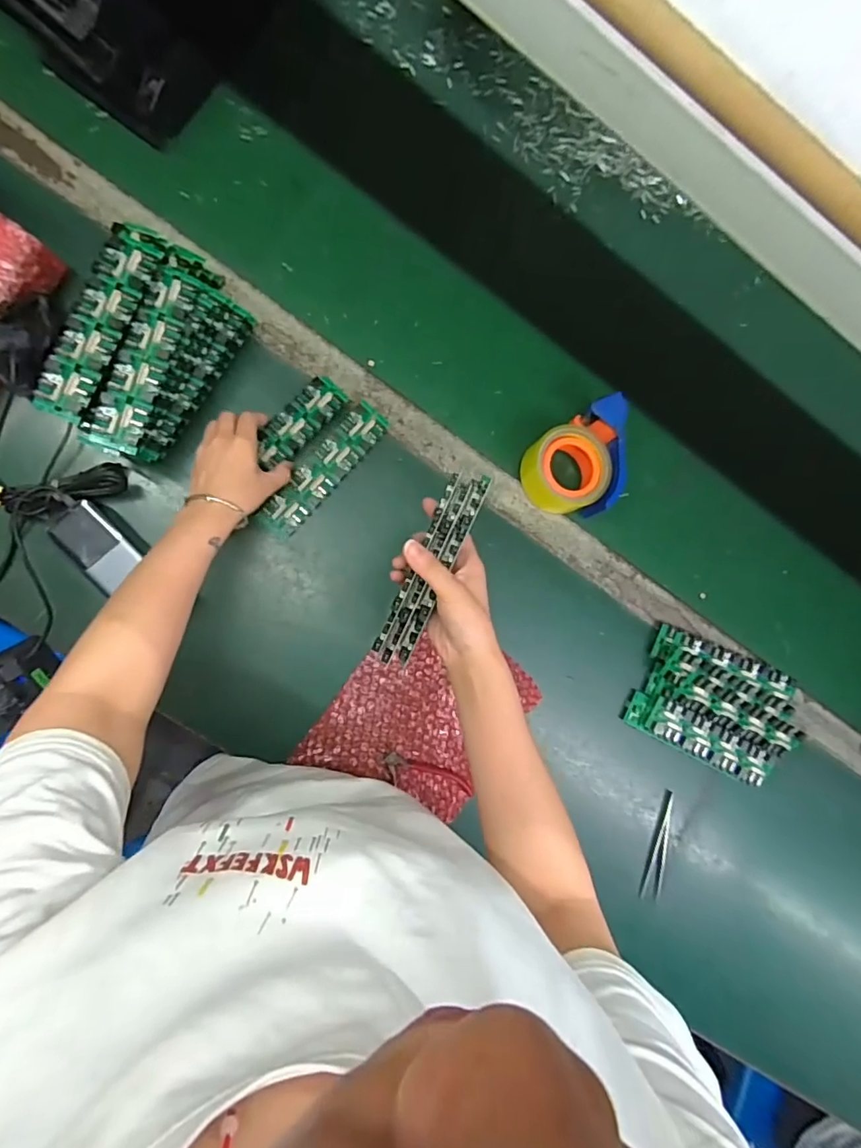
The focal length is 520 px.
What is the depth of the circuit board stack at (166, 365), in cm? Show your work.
Edge pixels: (213, 286), (104, 450)
Actual size across the view ~ 20.2 cm
Size in pixels = sqrt((213 - 104)**2 + (450 - 286)**2) = 197 px
Distance from the camera = focal length * actual size / size in pixels = 520 * 20.2 / 197 = 53.3 cm
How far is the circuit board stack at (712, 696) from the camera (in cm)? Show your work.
Edge pixels: (647, 663), (803, 737)
Actual size across the view ~ 21.6 cm
Size in pixels = sqrt((803 - 647)**2 + (737 - 663)**2) = 173 px
Distance from the camera = focal length * actual size / size in pixels = 520 * 21.6 / 173 = 64.9 cm
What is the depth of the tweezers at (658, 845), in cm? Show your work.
Edge pixels: (670, 790), (644, 898)
Actual size across the view ~ 13.8 cm
Size in pixels = sqrt((670 - 644)**2 + (898 - 790)**2) = 111 px
Distance from the camera = focal length * actual size / size in pixels = 520 * 13.8 / 111 = 64.6 cm
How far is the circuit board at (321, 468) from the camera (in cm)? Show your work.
Edge pixels: (375, 410), (267, 527)
Actual size across the view ~ 18.1 cm
Size in pixels = sqrt((375 - 267)**2 + (527 - 410)**2) = 159 px
Distance from the camera = focal length * actual size / size in pixels = 520 * 18.1 / 159 = 59.2 cm
